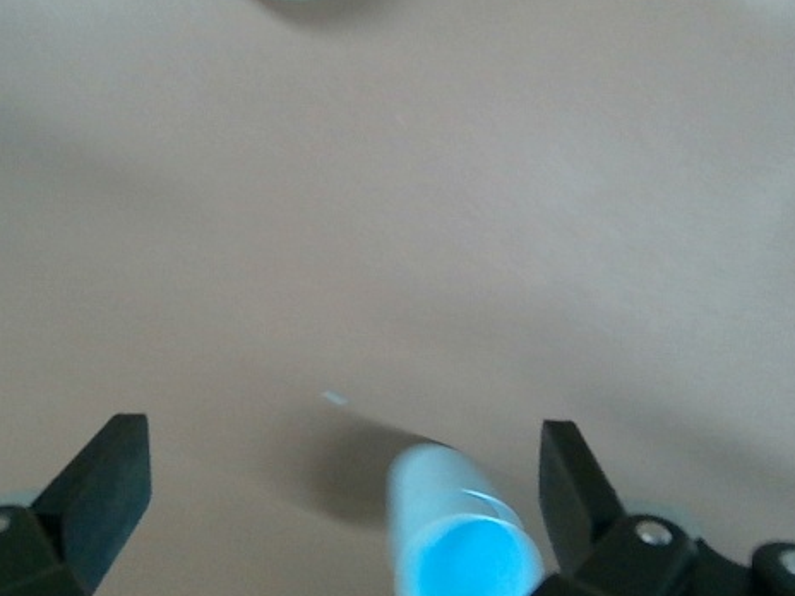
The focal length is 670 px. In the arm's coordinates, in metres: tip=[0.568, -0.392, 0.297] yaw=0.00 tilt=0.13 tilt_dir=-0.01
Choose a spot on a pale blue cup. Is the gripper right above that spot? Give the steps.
Pale blue cup: pixel (463, 552)
Going straight down, the gripper lands at: (319, 258)
Error right in the image: about 0.079 m
Error up in the image: about -0.168 m
Image right, in the arm's axes = (cos(yaw), sin(yaw)) = (cos(0.00), sin(0.00)) = (1.000, 0.000)
Image up, in the arm's axes = (-sin(yaw), cos(yaw)) = (0.000, 1.000)
Move = error right * image right + error up * image up = 0.079 * (1.000, 0.000) + (-0.168) * (0.000, 1.000) = (0.079, -0.168) m
Goal = tip + move = (0.568, -0.392) + (0.079, -0.168) = (0.647, -0.560) m
Distance to move = sqrt(0.079^2 + (-0.168)^2) = 0.186 m
Lined up (within 0.02 m)? 0.186 >= 0.02, so no
